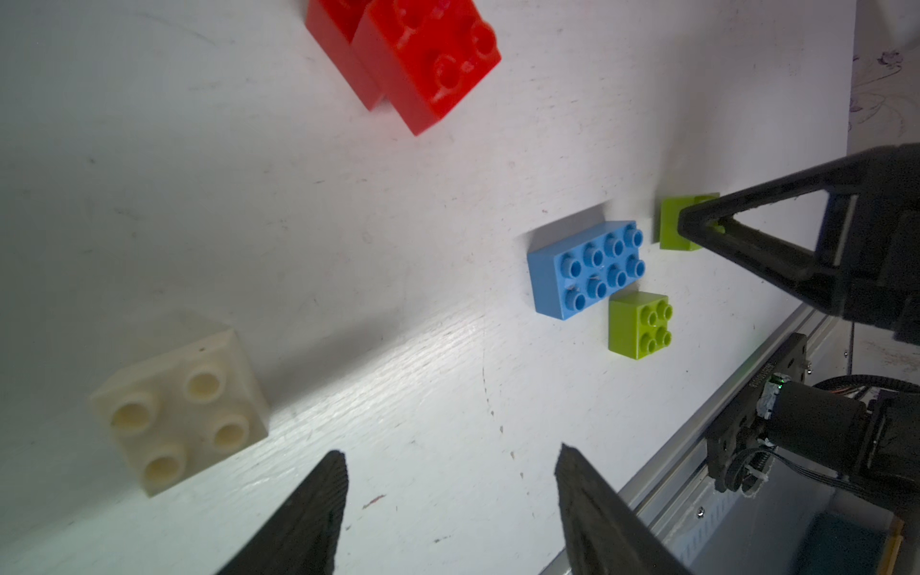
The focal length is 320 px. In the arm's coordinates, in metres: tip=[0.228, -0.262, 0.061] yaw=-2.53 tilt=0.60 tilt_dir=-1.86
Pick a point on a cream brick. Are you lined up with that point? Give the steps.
Cream brick: at (180, 413)
Spot straight below the gripper: (399, 394)
Error right in the image: about -0.069 m
Error up in the image: about 0.018 m, ignoring height (the point only appears below the landing spot because of the viewpoint)
Image right, in the arm's axes = (cos(yaw), sin(yaw)) = (cos(-2.53), sin(-2.53)) = (-0.819, -0.574)
Image up, in the arm's axes = (-sin(yaw), cos(yaw)) = (0.574, -0.819)
Move = error right * image right + error up * image up = -0.069 * (-0.819, -0.574) + 0.018 * (0.574, -0.819) = (0.067, 0.025) m
New position = tip + move = (0.228, -0.262) + (0.067, 0.025) = (0.295, -0.237) m
Length of the move = sqrt(0.067^2 + 0.025^2) = 0.072 m
Lined up (within 0.02 m)? 0.072 >= 0.02, so no
